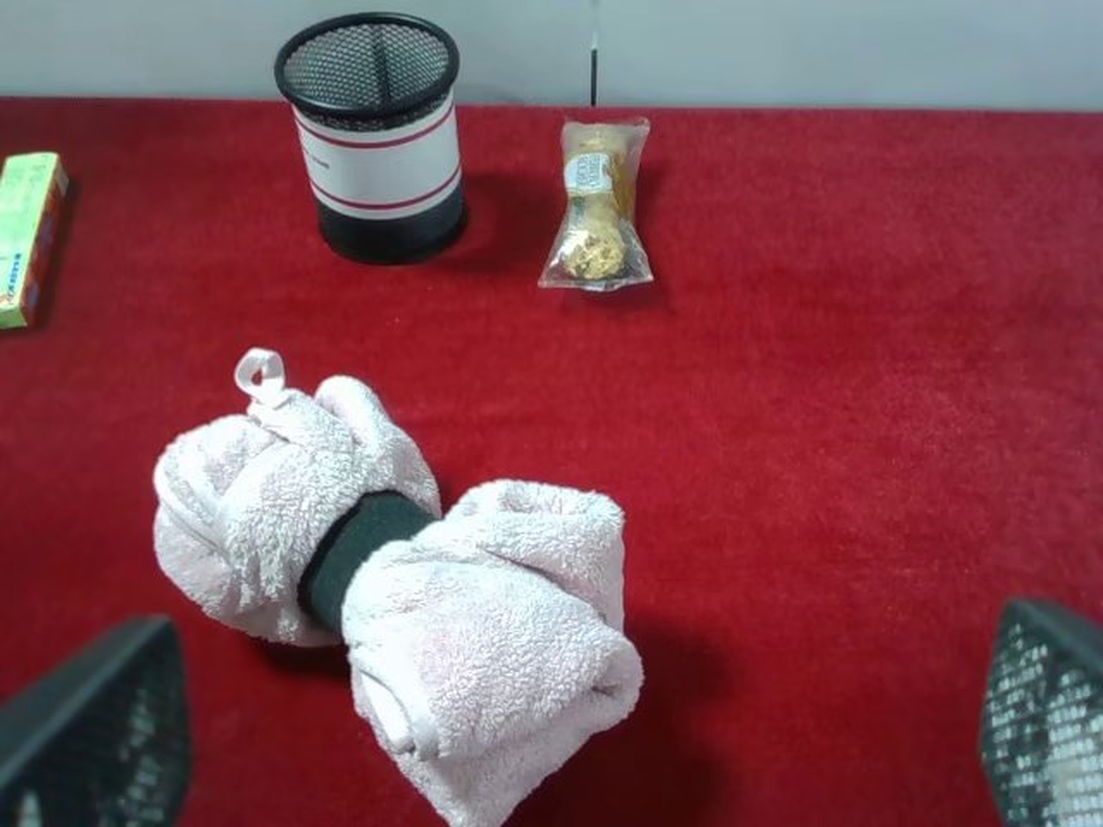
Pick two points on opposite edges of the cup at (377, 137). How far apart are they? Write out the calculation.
Real size: about 7.8 cm
Edge pixels: (301, 140), (458, 135)
Size in pixels = sqrt((458 - 301)^2 + (140 - 135)^2) = 157 px
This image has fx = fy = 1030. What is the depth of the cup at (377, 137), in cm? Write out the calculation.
Depth = focal length * real size / size in pixels = 1030 * 7.8 / 157 = 51.2 cm
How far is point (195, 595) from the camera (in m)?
0.38
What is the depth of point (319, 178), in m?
0.53
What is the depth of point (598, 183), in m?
0.53
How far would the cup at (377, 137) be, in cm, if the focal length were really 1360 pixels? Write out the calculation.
Depth = focal length * real size / size in pixels = 1360 * 7.8 / 157 = 67.6 cm
